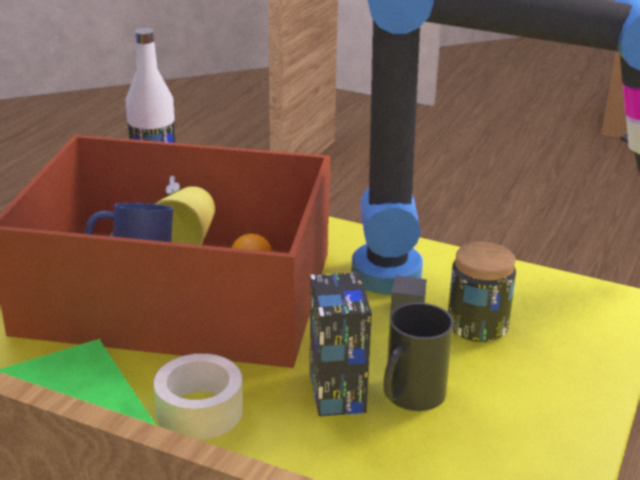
| sensor-to-jar at (482, 291) distance | 129 cm |
| camera depth of the box at (339, 343) | 114 cm |
| the box at (339, 343) / the jar at (482, 291) distance | 25 cm |
| range to the mug at (418, 356) | 116 cm |
| the spot at pixel (429, 29) camera distance | 377 cm |
